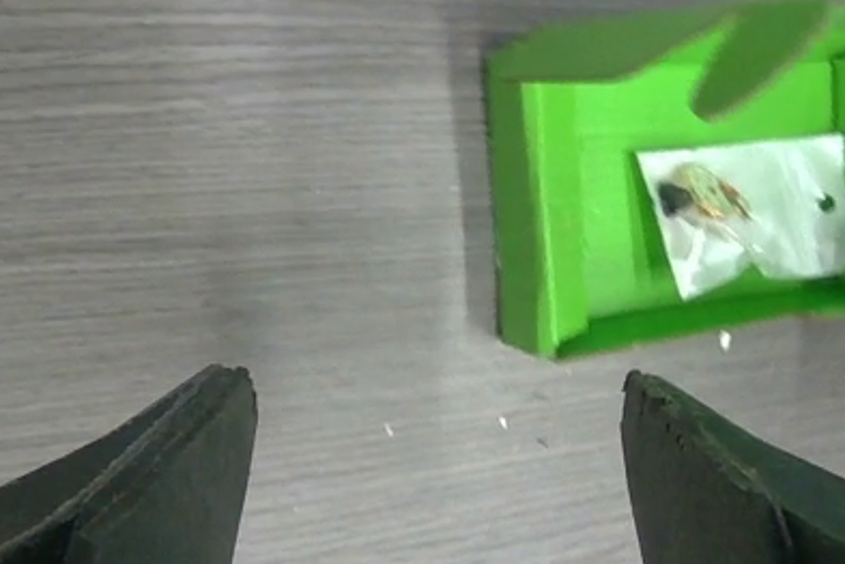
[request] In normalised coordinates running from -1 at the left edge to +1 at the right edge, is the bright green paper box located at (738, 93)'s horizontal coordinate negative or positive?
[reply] positive
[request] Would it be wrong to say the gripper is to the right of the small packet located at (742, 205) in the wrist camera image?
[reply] yes
